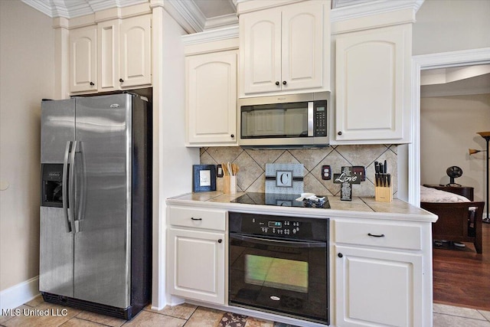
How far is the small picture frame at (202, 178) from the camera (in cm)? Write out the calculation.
Opposite edges: (204, 164), (204, 191)
Physical span ≈ 27.5 cm
Span in pixels = 191 - 164 = 27 px
Focal length ≈ 240 px
Distance from the camera = focal length · physical span / span in pixels = 240 · 27.5 / 27 = 244.4 cm
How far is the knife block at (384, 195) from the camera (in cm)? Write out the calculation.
Opposite edges: (374, 194), (392, 194)
Physical span ≈ 13.7 cm
Span in pixels = 392 - 374 = 18 px
Distance from the camera = focal length · physical span / span in pixels = 240 · 13.7 / 18 = 182.7 cm
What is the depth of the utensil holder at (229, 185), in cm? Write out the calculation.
Opposite edges: (229, 175), (229, 194)
Physical span ≈ 17.8 cm
Span in pixels = 194 - 175 = 19 px
Distance from the camera = focal length · physical span / span in pixels = 240 · 17.8 / 19 = 224.8 cm
